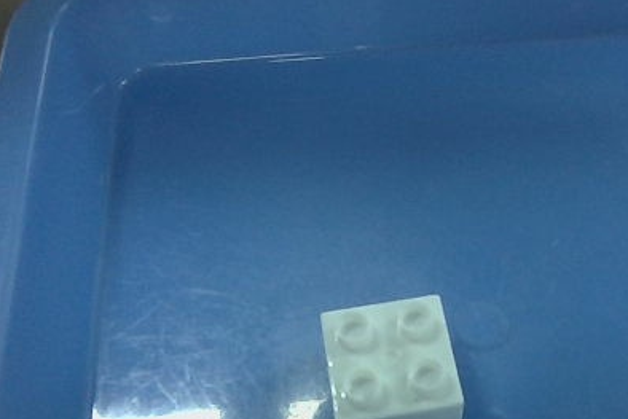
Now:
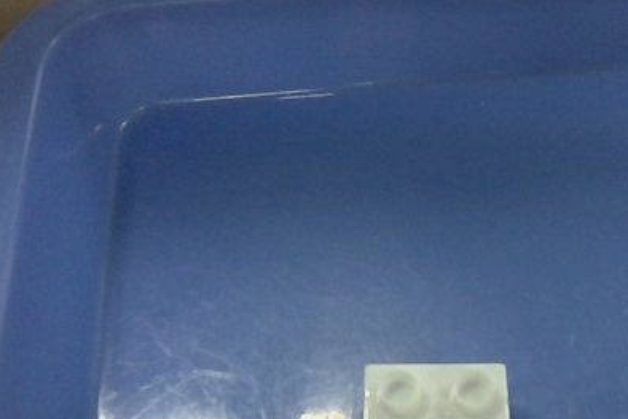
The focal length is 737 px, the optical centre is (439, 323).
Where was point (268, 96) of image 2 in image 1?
[252, 60]
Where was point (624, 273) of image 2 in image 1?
[558, 212]
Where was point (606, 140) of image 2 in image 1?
[548, 100]
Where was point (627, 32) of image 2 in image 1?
[568, 5]
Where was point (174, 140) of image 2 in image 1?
[169, 99]
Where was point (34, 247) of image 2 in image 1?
[51, 185]
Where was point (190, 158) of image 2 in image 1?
[183, 114]
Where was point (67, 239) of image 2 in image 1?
[78, 181]
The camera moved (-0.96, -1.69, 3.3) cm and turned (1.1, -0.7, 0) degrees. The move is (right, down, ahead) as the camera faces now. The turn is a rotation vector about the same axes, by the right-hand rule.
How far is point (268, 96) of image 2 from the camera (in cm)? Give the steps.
Same point in image 1: (252, 60)
Lens distortion: small
Corrected for the turn = (252, 60) rotated by (-1.1, 0.7, 0) degrees = (263, 77)
Disparity in y = 77 - 96 = -19 px
Pixels from centre = 77 - 323 = -246 px
Depth = (focal length * move down - pixels from centre * move ahead) / disparity = (737 * (-1.69) - (-246) * 3.3) / (-19) = (-1245.53 - (-811.8)) / (-19) = -433.73 / (-19) = 22.8 cm
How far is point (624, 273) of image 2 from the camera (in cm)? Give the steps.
Same point in image 1: (558, 212)
Lens distortion: small
Corrected for the turn = (558, 212) rotated by (-1.1, 0.7, 0) degrees = (567, 226)
Disparity in x = 567 - 624 = -57 px
Pixels from centre = 567 - 439 = 128 px
Depth = (focal length * move right - pixels from centre * move ahead) / disparity = (737 * (-0.96) - 128 * 3.3) / (-57) = (-707.52 - 422.4) / (-57) = -1129.92 / (-57) = 19.8 cm
